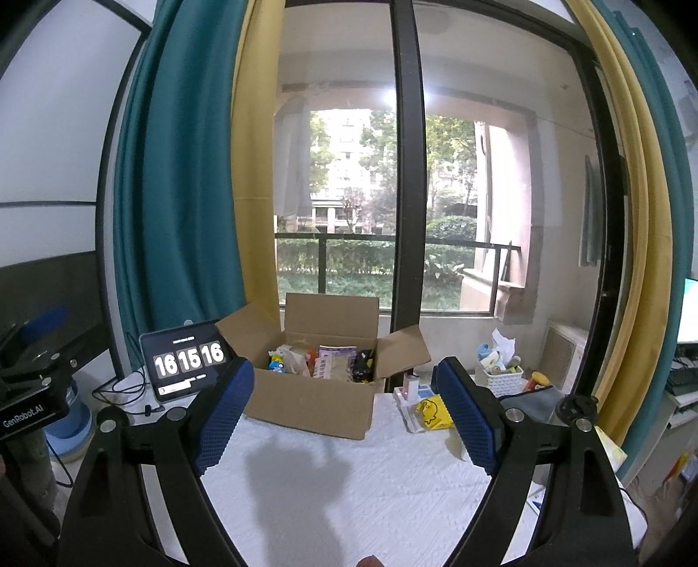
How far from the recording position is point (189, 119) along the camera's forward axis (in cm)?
52.1

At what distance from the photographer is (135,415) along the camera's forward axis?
1.401ft

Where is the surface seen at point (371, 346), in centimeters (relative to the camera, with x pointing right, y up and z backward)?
(7.0, -16.6, -71.8)

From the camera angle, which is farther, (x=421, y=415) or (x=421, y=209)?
(x=421, y=209)

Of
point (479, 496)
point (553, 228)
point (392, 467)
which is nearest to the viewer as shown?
point (479, 496)

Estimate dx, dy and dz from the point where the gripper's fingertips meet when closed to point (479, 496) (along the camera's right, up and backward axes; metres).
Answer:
(0.221, -0.315, -0.171)

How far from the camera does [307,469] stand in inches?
15.61

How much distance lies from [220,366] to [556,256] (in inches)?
53.58

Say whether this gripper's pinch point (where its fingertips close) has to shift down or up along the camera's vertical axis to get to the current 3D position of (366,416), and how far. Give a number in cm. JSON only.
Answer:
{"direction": "down", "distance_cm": 21.5}

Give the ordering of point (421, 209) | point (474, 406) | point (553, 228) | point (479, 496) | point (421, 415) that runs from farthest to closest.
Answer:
point (553, 228), point (421, 209), point (421, 415), point (479, 496), point (474, 406)

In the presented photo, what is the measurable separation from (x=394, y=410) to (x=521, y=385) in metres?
0.319

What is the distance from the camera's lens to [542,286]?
995 mm

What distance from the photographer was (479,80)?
0.710 meters

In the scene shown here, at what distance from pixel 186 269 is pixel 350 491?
631mm

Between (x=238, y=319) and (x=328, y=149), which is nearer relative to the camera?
(x=238, y=319)

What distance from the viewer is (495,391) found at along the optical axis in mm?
509

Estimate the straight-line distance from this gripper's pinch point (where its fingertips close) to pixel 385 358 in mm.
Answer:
465

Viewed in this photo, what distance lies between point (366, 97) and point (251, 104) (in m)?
0.340

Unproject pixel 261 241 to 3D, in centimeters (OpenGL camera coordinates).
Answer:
(-20.7, 10.8, -64.1)

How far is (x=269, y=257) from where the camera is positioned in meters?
0.659

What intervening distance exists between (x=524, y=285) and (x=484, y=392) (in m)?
1.177

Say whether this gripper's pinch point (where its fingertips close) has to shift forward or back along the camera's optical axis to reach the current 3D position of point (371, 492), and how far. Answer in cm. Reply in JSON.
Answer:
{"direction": "forward", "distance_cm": 21.7}

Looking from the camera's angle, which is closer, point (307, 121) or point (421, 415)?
point (421, 415)

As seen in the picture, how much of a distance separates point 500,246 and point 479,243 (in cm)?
11.9

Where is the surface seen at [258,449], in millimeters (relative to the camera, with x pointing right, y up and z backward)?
(-167, -317, -432)

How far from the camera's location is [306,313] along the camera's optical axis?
29.21 inches

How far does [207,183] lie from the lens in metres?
0.546
